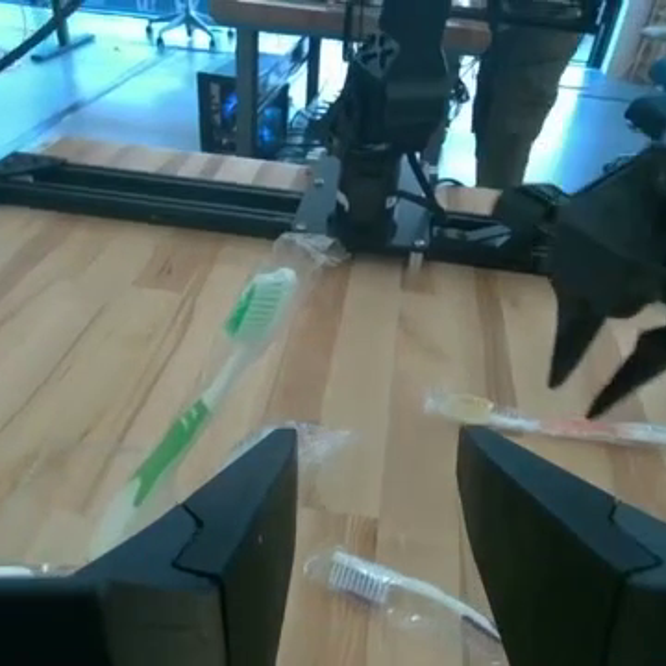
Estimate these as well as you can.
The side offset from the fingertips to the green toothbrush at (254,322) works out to 3.5 cm to the left.
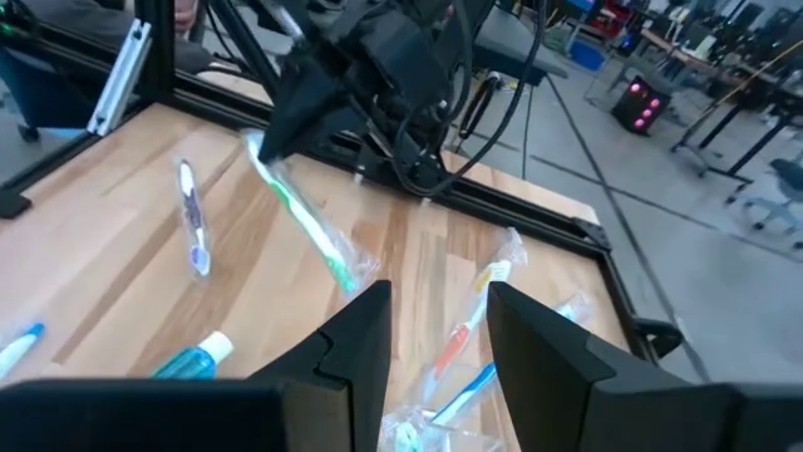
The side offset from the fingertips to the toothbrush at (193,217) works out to 23.7 cm to the left.
